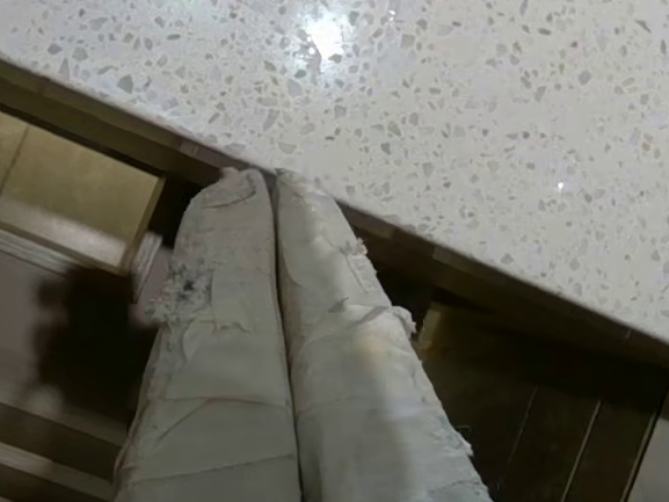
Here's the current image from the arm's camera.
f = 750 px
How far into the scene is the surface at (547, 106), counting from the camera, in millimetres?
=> 257 mm
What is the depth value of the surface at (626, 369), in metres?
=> 0.625 m
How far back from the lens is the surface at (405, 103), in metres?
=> 0.239 m
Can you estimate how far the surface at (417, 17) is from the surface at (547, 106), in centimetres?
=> 5.3 cm
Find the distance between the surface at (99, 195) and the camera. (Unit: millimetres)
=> 780 mm
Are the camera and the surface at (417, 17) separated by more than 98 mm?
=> yes
